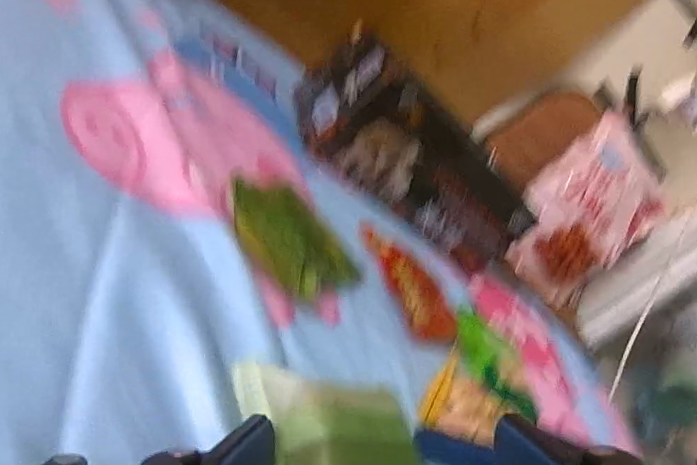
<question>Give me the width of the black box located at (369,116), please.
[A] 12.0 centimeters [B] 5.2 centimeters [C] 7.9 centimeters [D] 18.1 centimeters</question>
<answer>[C] 7.9 centimeters</answer>
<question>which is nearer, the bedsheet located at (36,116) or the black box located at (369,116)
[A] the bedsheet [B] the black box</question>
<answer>[A] the bedsheet</answer>
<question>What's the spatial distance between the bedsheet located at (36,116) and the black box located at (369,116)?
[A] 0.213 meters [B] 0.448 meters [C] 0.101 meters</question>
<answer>[A] 0.213 meters</answer>
